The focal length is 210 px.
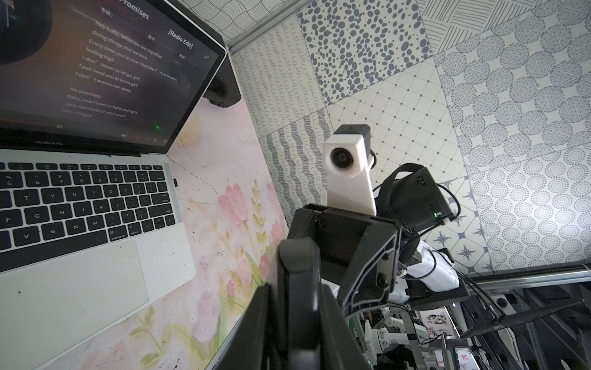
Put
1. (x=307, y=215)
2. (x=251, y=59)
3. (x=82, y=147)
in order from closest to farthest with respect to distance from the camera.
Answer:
1. (x=307, y=215)
2. (x=82, y=147)
3. (x=251, y=59)

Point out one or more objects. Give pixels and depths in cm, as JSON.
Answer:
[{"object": "wireless mouse receiver", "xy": [175, 182], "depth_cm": 38.8}]

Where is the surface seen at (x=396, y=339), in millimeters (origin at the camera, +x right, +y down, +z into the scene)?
(604, 858, 1191)

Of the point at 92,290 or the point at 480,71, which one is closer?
the point at 92,290

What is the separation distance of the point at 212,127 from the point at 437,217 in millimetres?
515

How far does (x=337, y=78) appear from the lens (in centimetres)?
72.7

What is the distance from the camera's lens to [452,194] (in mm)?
639

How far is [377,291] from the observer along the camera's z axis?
17.5 centimetres

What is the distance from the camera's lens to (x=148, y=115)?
0.306m

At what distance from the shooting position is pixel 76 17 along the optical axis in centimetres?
18.9

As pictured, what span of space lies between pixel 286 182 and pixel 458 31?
2.278 feet

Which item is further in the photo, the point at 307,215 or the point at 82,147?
the point at 82,147

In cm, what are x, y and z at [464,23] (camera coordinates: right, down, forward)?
(49.1, -41.6, 58.7)

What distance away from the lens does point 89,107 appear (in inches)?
9.70

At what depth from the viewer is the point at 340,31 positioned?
2.313 ft

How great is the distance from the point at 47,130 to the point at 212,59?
0.213 metres

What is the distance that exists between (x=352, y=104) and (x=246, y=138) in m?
0.384

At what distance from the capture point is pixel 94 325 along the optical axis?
0.238 m
